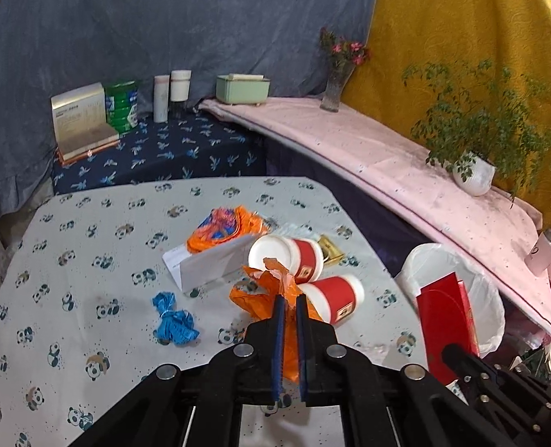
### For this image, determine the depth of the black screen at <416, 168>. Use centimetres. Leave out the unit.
black screen not visible

### I need to know if the blue wrapper is closer than 50 cm to the camera. Return a boolean.
true

### Where in the image do you see the panda-print table, and how far from the camera (in centimetres)?
<85, 257>, 30.6 cm

### Can you tell me whether point <230, 67> or point <377, 430> is closer to the camera?
point <377, 430>

### For the log: distance between point <115, 278> and point <147, 305> in centimetres? Leave out the unit.
7.1

### Tell me how far it is between point <172, 144> and the carton at <445, 322>. Use centimetres. Leave out the unit.
78.8

